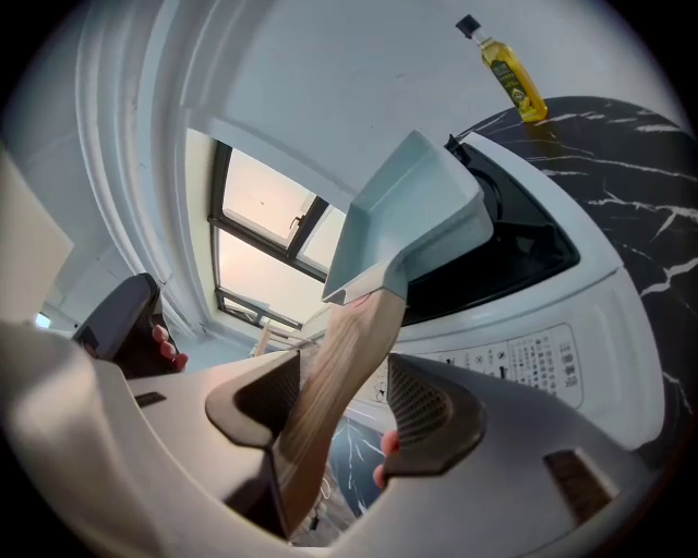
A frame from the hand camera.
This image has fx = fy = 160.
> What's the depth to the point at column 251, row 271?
1916 millimetres.
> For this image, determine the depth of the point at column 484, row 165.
119 millimetres.
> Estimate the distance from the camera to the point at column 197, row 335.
2724 millimetres.
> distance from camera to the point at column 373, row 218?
247 millimetres.
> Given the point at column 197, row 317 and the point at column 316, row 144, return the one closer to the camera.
The point at column 316, row 144.
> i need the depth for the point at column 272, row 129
570 millimetres.
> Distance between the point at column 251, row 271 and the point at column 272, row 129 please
1723 millimetres.
